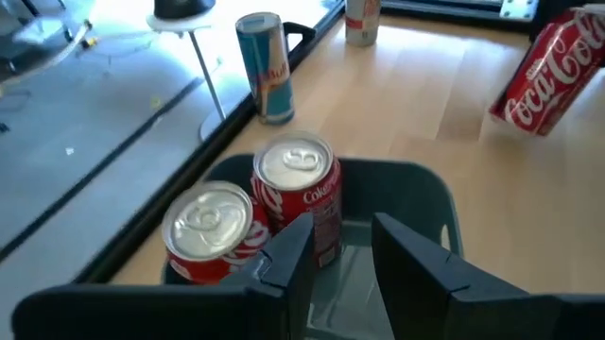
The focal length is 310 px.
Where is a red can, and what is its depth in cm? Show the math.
Pixel: (561, 62)
Edge pixels: (529, 52), (582, 87)
Span in the image = √((582 − 529)² + (87 − 52)²) = 64 px
Actual span ≈ 5.7 cm
Depth = focal length × actual span ÷ span in the image = 310 × 5.7 ÷ 64 = 27.6 cm
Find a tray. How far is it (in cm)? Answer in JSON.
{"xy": [395, 188], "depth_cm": 27.7}
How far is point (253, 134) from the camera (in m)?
0.411
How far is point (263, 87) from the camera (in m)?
0.373
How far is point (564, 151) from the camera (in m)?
0.350
